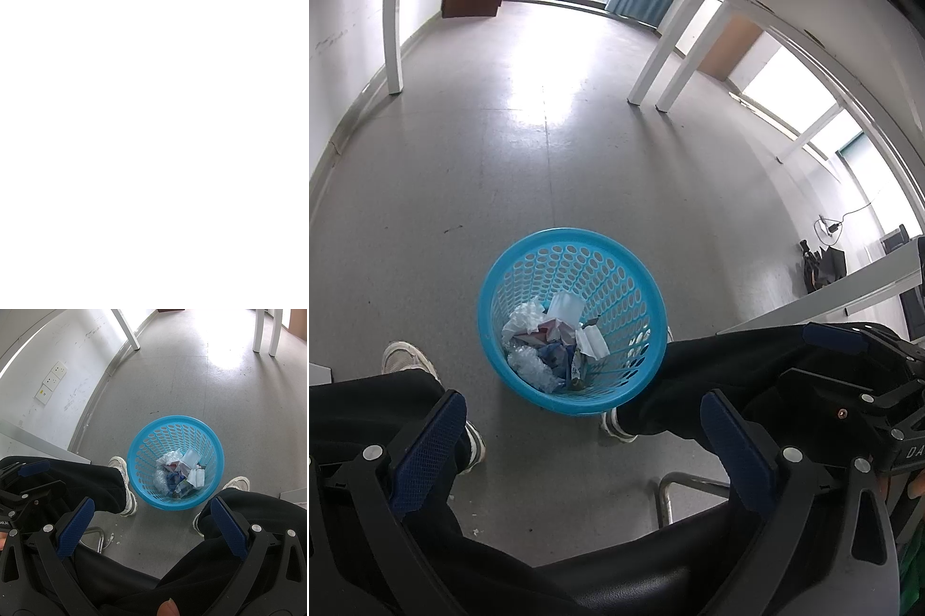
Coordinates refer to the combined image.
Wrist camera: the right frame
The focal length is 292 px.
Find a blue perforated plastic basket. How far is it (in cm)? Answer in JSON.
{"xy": [626, 264], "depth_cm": 44.2}
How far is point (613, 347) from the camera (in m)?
0.531
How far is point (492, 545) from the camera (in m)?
0.431
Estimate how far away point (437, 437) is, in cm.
8.4
